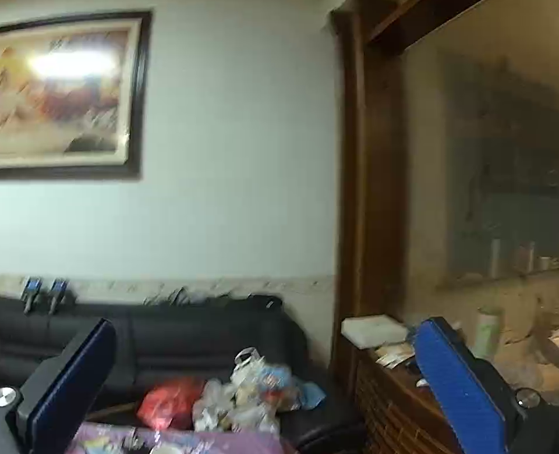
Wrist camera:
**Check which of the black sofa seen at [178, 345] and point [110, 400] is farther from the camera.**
the black sofa seen at [178, 345]

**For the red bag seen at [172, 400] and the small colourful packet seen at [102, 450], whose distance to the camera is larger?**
the red bag

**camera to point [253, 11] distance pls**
1.97 meters

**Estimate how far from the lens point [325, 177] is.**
2.13 meters

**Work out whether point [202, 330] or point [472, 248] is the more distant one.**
point [202, 330]

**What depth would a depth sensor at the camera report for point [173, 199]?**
1.91 meters

